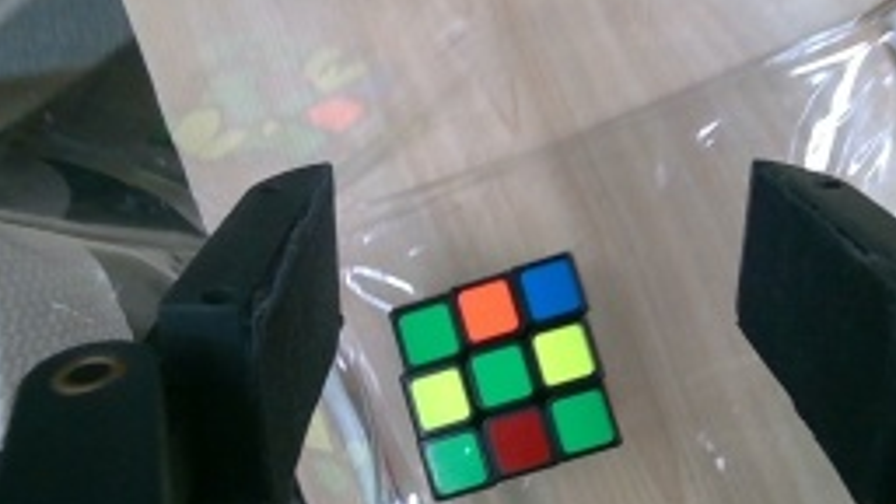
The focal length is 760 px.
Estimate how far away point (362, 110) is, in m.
0.298
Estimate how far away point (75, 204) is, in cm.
37.4
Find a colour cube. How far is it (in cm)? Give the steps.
Pixel: (505, 383)
Opposite edges: (477, 281), (528, 470)
Size in pixels = √((528 − 477)² + (470 − 281)²) = 196 px
Real size ≈ 5.4 cm
Distance = focal length × real size / size in pixels = 760 × 5.4 / 196 = 20.9 cm
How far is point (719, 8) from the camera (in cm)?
28.7
